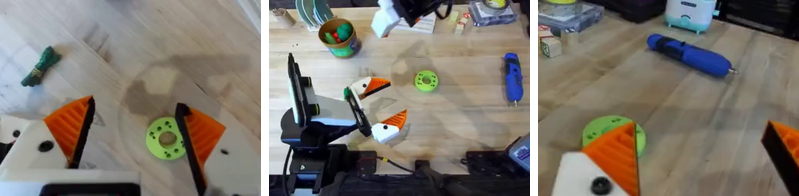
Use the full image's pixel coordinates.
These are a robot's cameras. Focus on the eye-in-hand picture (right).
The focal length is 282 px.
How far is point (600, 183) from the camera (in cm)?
15.7
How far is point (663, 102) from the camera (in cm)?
50.9
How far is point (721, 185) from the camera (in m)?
0.370
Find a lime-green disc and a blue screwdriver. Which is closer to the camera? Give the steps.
Lime-green disc: at (600, 125), depth ≈ 40.7 cm
Blue screwdriver: at (690, 54), depth ≈ 61.1 cm
Comparison: 40.7 < 61.1
Answer: lime-green disc
